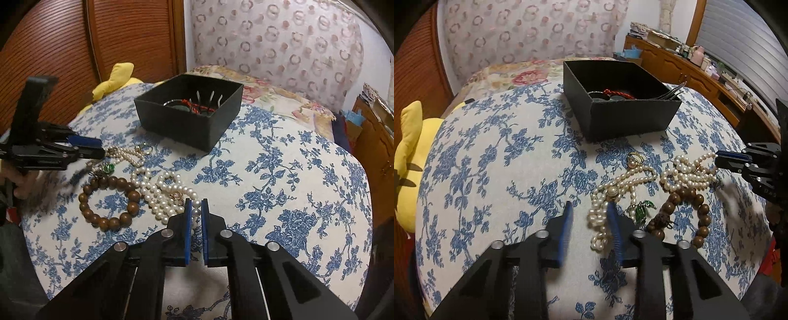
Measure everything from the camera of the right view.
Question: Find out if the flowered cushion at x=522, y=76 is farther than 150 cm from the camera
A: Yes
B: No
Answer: B: No

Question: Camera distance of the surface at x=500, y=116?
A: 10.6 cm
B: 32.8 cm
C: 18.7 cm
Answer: C: 18.7 cm

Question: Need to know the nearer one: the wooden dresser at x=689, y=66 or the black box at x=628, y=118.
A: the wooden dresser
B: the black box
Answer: B: the black box

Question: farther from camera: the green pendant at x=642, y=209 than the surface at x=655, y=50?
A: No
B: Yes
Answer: A: No

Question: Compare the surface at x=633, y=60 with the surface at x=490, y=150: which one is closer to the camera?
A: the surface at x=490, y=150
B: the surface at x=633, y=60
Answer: A: the surface at x=490, y=150

